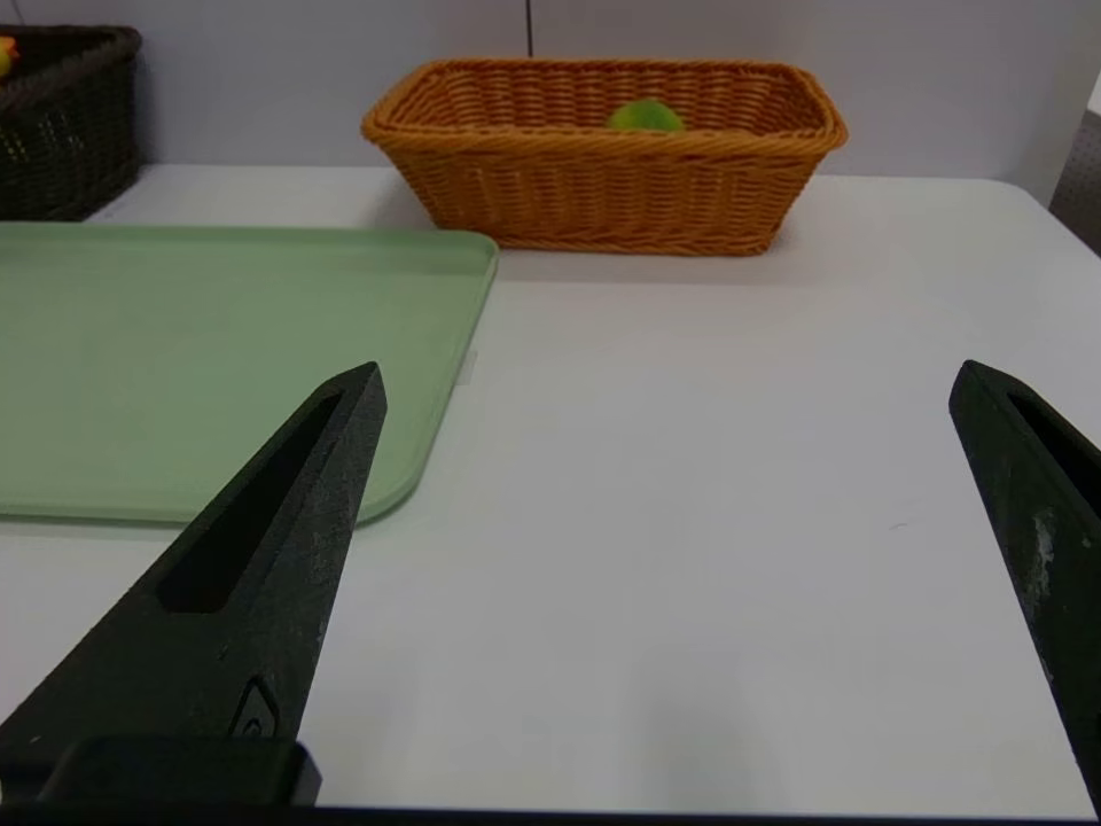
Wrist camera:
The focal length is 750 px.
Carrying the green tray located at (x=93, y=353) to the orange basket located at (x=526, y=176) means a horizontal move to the right in the frame.
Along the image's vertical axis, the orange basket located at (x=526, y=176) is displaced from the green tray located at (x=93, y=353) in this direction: up.
